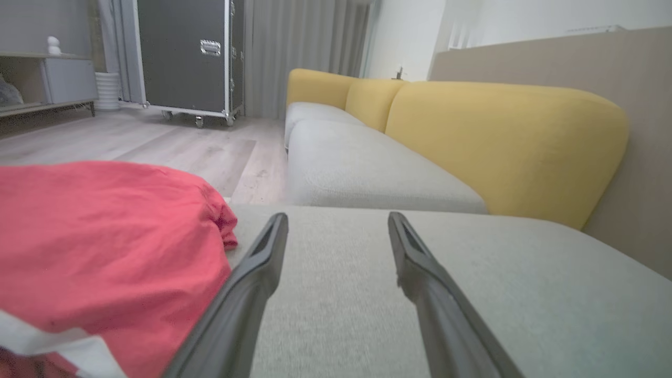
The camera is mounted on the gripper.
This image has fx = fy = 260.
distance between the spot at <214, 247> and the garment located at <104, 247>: 7.9 centimetres
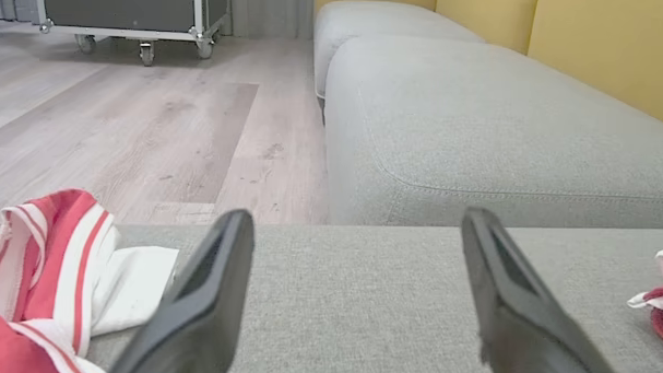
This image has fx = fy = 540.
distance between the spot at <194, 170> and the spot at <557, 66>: 100.5 centimetres
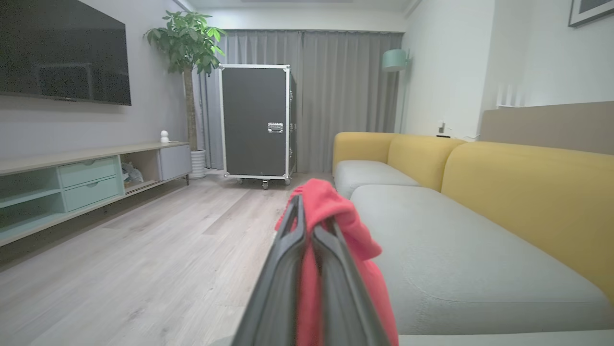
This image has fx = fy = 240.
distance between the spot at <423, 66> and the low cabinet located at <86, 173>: 316.5 centimetres
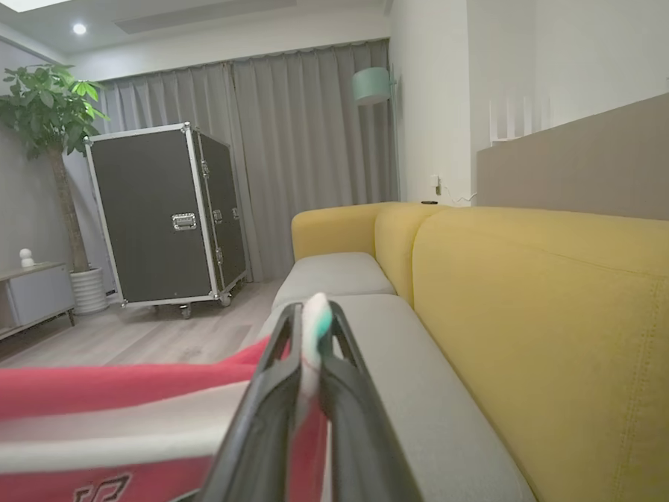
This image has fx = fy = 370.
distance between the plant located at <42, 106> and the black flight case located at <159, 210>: 117.2 centimetres
